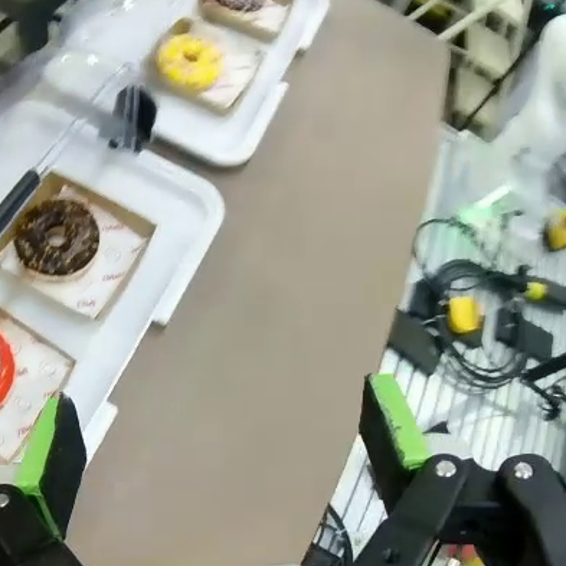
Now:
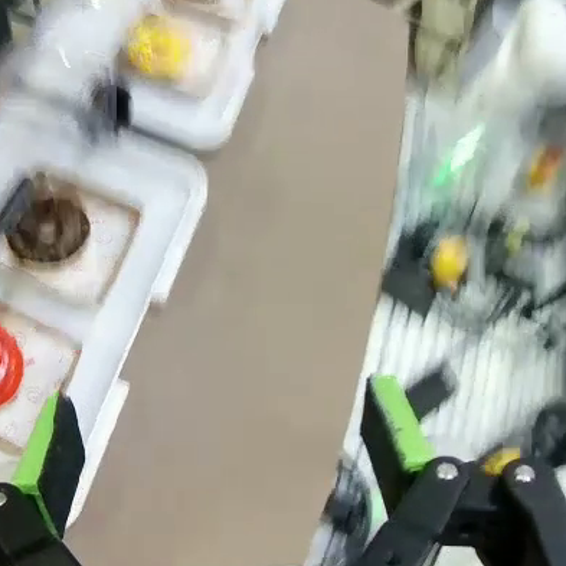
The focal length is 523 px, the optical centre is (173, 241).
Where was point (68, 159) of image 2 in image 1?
[85, 166]
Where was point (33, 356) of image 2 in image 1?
[26, 366]
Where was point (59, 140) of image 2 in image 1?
[77, 145]
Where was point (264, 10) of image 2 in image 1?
[302, 24]
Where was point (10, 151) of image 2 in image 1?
[26, 151]
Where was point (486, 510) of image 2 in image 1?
on the gripper
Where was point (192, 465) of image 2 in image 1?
[177, 494]
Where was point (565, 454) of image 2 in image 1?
hidden
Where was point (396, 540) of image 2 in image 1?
on the gripper
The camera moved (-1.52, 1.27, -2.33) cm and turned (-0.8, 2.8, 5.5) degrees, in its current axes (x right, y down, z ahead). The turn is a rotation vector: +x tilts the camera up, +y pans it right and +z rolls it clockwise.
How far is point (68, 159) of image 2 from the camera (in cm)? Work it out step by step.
Same point in image 1: (85, 166)
Lens distortion: small
With the camera's turn undone = (85, 166) rotated by (0.8, -2.8, -5.5) degrees = (51, 168)
Disparity in x = 51 − 68 = -17 px
Pixels from centre = 51 − 173 = -122 px
Depth = (focal length × move right − pixels from centre × move ahead) ÷ disparity = (523 × (-1.52) − (-122) × (-2.33)) ÷ (-17) = (-794.96 − 284.26) ÷ (-17) = -1079.22 ÷ (-17) = 63.5 cm
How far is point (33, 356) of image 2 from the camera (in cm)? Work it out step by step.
Same point in image 1: (26, 366)
Lens distortion: too large to triangulate
Depth ≈ 51.8 cm
